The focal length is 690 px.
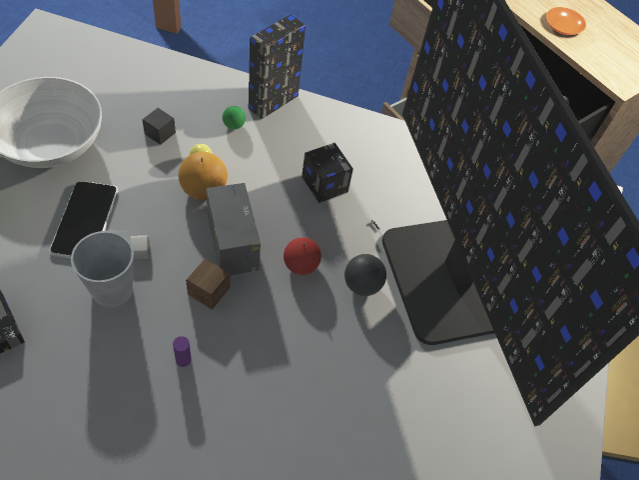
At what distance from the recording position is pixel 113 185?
1.174 m

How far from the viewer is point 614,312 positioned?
706 mm

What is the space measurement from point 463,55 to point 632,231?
39.0cm

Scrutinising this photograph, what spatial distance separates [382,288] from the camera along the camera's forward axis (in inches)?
43.89

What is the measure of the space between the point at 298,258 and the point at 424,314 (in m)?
0.219

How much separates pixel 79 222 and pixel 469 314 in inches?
25.51

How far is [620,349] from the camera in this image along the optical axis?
71.2 cm

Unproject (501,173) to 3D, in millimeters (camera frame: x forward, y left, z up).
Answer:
(892, -237, 86)

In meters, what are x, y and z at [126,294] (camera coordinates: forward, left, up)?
(1.033, 0.291, -0.082)

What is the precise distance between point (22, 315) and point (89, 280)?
151mm

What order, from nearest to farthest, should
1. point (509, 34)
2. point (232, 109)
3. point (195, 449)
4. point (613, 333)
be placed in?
point (613, 333)
point (509, 34)
point (195, 449)
point (232, 109)

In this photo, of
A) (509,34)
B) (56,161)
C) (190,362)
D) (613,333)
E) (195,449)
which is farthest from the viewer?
(56,161)

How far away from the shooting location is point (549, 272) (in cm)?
81.5

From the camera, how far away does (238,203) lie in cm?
108.1

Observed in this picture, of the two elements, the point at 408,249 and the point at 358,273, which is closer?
the point at 358,273

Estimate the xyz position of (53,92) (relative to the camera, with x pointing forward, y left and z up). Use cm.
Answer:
(122.7, 47.7, 26.4)

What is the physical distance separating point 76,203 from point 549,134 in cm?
75.8

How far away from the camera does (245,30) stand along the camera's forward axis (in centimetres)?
281.8

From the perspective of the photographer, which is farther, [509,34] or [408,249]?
[408,249]

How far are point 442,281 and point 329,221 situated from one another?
0.711 ft

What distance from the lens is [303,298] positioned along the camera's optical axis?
108.9 centimetres

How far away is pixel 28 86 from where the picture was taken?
120.9 cm

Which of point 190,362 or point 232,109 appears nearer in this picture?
point 190,362
